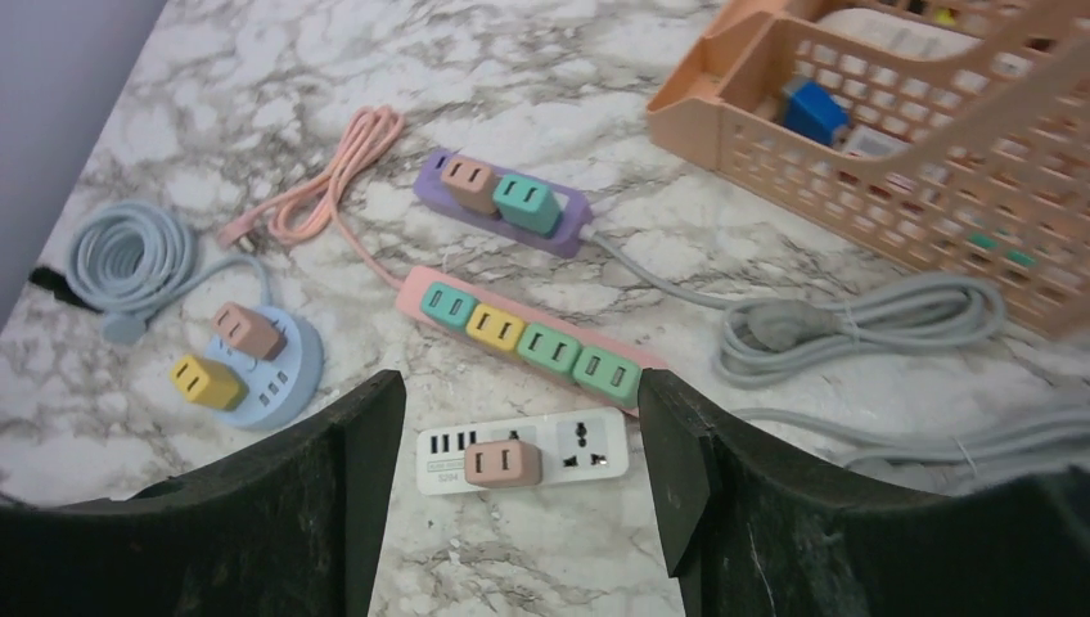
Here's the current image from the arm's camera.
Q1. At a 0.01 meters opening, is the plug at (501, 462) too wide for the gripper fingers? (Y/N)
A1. Y

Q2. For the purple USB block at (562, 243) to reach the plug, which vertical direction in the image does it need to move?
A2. Down

